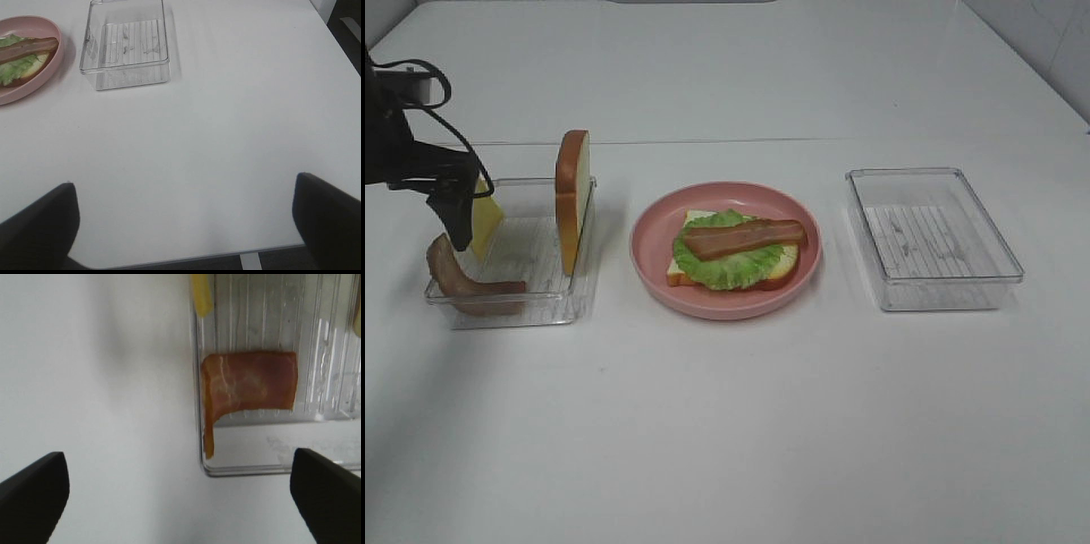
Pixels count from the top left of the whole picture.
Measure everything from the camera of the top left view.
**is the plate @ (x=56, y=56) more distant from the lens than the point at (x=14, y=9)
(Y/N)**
N.

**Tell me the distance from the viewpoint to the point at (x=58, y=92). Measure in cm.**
Looks like 45.3 centimetres.

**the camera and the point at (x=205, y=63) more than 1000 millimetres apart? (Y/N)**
N.

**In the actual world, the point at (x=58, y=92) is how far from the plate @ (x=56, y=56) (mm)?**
About 58 millimetres, straight-line.

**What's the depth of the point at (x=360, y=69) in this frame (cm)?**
Looks like 43.1 centimetres.

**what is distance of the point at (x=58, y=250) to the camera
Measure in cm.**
Its depth is about 10.2 centimetres.

